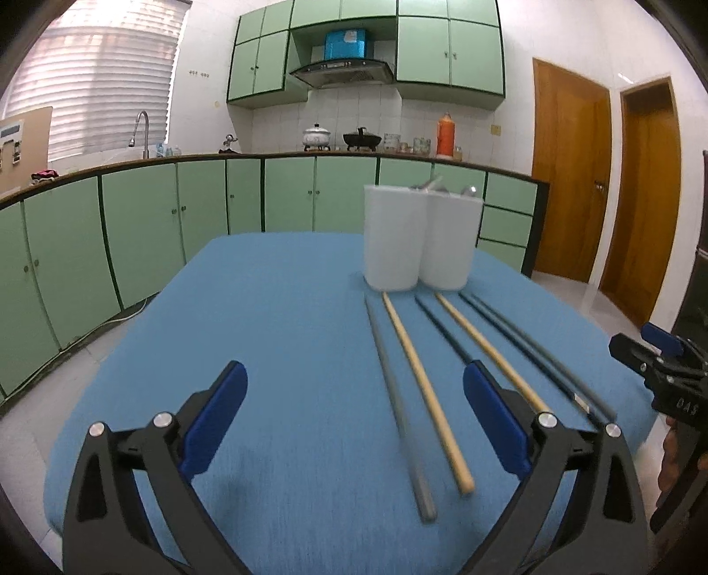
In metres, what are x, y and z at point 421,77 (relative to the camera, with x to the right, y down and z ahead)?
(0.468, -1.528, 1.458)

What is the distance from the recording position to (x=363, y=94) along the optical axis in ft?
6.59

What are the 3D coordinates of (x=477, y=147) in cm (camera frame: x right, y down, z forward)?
(104.3, -123.6, 194.0)

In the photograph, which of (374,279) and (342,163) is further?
(342,163)

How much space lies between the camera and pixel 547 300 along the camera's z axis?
0.34m

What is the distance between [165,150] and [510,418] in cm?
232.4

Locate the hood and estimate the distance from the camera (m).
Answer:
(343,72), 1.662 m

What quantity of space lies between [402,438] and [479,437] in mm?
52

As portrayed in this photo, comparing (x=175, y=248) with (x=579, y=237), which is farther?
(x=579, y=237)

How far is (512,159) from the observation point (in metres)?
1.88

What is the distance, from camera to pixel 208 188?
147.1 cm

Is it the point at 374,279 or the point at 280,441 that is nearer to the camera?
the point at 280,441

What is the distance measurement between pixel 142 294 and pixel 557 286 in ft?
9.79

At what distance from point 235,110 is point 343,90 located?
108.2cm

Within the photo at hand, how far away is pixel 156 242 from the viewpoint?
117.3 cm

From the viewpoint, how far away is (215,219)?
1614mm

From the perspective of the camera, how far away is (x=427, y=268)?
0.35 meters

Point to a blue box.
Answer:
[346, 45]

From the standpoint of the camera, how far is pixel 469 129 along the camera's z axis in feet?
6.22
